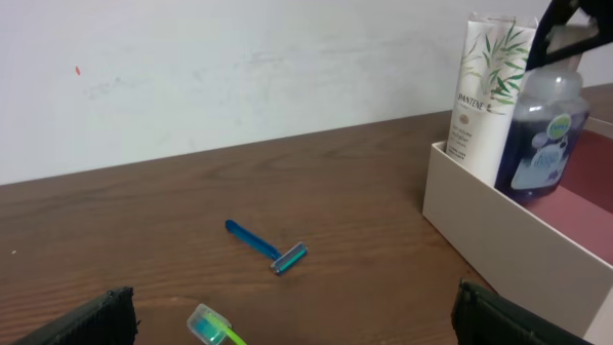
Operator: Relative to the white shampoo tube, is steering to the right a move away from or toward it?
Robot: toward
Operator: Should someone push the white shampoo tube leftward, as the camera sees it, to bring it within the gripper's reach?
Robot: yes
